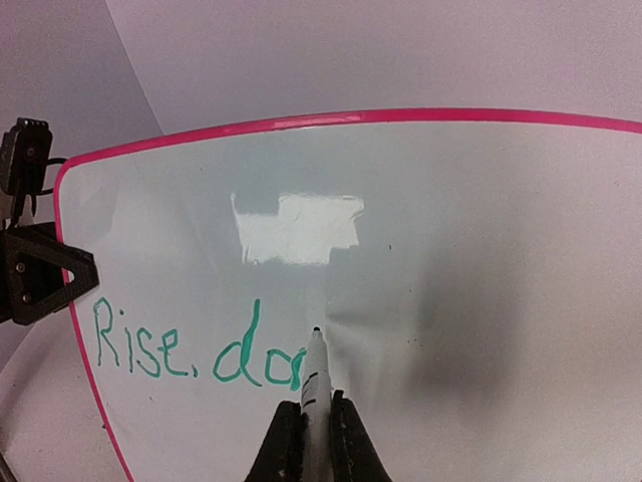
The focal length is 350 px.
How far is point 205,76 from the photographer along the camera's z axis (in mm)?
643

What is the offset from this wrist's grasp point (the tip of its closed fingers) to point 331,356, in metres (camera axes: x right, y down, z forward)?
(0.007, 0.003, 0.064)

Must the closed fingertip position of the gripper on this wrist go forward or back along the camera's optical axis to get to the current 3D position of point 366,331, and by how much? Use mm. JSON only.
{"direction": "forward", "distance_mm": 59}

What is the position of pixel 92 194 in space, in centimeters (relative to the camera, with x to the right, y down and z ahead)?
(-12.9, -2.8, 17.4)

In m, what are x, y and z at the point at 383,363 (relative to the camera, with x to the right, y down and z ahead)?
(0.033, 0.056, 0.154)

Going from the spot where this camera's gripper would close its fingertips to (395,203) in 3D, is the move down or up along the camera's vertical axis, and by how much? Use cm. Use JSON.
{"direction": "up", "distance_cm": 6.8}

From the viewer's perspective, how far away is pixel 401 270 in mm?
145

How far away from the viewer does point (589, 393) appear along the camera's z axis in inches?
5.24

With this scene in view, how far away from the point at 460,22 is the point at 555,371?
0.46m

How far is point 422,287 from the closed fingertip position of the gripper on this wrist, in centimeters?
7.5

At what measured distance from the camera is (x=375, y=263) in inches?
5.79

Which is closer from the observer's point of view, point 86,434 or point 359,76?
point 86,434

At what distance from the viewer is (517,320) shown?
0.14 m

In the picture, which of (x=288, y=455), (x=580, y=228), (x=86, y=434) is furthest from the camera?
(x=86, y=434)

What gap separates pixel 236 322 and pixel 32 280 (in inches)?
6.12

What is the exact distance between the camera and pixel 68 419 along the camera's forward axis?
0.36 m

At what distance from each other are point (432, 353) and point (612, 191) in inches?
4.56

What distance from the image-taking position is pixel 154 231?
16.8 centimetres

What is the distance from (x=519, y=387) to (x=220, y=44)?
0.68 metres

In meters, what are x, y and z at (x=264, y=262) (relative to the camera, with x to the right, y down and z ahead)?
(-0.022, 0.009, 0.158)

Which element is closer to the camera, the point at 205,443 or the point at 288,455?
the point at 288,455

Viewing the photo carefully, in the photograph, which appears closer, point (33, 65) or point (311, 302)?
point (311, 302)

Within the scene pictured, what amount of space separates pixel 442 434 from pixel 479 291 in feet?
0.26

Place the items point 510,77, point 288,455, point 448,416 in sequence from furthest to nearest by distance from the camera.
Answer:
point 510,77, point 448,416, point 288,455

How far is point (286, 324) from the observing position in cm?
16.1

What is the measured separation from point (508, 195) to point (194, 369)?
0.18 m

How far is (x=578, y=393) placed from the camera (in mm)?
135
